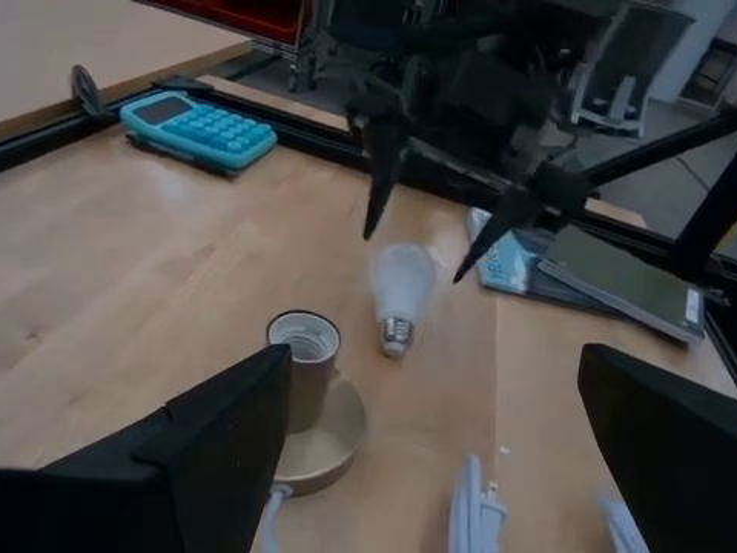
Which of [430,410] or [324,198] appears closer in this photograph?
[430,410]

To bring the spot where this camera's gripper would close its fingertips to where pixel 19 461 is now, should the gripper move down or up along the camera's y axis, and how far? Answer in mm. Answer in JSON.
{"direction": "down", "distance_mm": 81}

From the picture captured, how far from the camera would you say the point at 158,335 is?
36.3 cm

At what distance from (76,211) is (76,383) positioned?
7.62 inches

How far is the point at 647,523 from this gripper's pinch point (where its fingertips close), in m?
0.048

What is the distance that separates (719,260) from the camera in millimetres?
651

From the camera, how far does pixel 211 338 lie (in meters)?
0.369

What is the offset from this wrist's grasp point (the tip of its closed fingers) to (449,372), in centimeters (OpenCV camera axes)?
(5.0, 5.8, 29.1)

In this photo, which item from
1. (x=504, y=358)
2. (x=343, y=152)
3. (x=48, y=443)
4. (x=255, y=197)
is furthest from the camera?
(x=343, y=152)

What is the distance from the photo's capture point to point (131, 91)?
71.1 centimetres

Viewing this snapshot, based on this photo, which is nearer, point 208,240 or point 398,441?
point 398,441

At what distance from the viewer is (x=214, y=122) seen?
2.014 ft

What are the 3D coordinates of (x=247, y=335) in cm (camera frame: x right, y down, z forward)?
(-9.1, 4.5, 38.1)

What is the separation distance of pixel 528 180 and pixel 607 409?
285mm

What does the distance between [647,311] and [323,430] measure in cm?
38.9

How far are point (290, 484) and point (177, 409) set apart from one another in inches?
9.02

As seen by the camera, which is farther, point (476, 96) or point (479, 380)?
point (479, 380)

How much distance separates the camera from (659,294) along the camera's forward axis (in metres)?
0.550

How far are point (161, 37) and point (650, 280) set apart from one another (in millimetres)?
896

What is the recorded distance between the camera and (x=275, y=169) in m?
0.617

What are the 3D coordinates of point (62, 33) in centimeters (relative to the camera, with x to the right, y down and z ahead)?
(-48.1, -38.3, 80.1)

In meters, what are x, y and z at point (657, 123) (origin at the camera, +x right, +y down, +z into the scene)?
(2.192, -1.157, 3.640)

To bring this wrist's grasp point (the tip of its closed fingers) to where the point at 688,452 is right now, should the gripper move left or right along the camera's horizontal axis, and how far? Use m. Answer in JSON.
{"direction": "right", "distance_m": 0.033}

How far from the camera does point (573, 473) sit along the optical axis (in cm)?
35.0

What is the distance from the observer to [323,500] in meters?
0.292

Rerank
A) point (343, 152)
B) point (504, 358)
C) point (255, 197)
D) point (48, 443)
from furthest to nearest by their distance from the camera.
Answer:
point (343, 152)
point (255, 197)
point (504, 358)
point (48, 443)

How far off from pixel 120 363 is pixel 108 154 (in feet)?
0.990
